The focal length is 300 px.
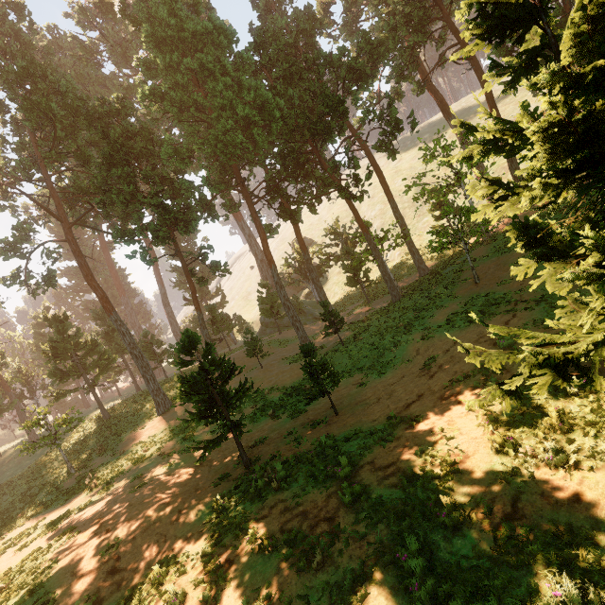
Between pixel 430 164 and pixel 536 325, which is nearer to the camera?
pixel 536 325

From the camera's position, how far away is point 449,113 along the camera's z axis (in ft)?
97.8

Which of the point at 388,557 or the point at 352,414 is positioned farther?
the point at 352,414

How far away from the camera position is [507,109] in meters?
53.8

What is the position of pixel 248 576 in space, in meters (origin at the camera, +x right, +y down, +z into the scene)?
(-1.34, 6.73, 7.44)

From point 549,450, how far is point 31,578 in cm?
1636

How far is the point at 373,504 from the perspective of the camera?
7.62 m

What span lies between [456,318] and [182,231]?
20.3 m

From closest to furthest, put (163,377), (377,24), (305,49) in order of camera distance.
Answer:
(377,24) → (305,49) → (163,377)

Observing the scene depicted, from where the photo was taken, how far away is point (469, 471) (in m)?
7.23

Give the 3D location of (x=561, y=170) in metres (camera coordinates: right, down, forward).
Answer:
(2.94, -1.50, 3.44)

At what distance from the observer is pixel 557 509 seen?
5.52 meters

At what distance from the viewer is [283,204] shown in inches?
1057

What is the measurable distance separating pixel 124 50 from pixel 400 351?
40.3m

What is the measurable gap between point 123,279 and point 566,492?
66.8 metres

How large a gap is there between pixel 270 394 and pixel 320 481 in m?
11.8

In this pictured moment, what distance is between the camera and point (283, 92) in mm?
22719

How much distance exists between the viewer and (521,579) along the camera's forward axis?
4887 millimetres

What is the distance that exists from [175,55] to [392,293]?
74.0ft

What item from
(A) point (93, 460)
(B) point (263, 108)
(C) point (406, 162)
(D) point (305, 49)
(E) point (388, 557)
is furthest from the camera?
(C) point (406, 162)

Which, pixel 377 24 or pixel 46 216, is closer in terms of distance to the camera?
pixel 377 24

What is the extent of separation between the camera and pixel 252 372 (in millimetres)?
25828

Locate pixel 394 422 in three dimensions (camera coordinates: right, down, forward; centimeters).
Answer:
(324, 421, 1064)
